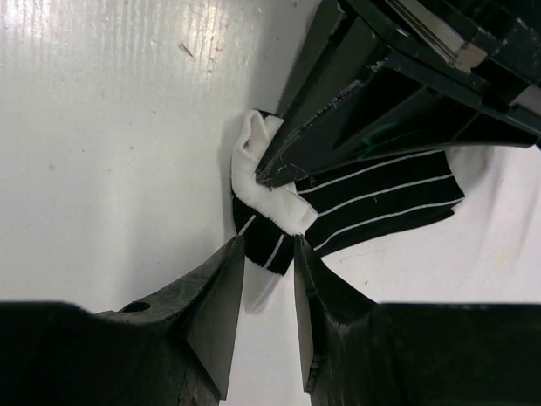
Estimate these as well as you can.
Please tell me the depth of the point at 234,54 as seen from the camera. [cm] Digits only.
15.8
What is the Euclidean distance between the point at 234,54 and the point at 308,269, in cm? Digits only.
10.7
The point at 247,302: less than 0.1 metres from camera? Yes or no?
No.
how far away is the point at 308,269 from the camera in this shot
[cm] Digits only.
10.5
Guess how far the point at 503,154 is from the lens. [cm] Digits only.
24.4
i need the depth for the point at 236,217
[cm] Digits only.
17.4
